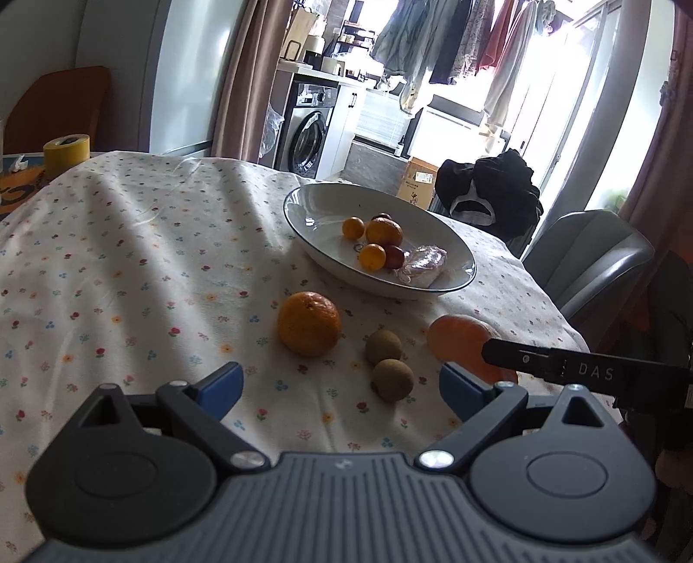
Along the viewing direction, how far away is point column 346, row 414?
~7.1 inches
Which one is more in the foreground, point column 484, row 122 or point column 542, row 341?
point column 542, row 341
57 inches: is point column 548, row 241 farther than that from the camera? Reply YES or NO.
NO
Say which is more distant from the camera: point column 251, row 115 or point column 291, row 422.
point column 251, row 115
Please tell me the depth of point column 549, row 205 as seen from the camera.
~43.7 inches
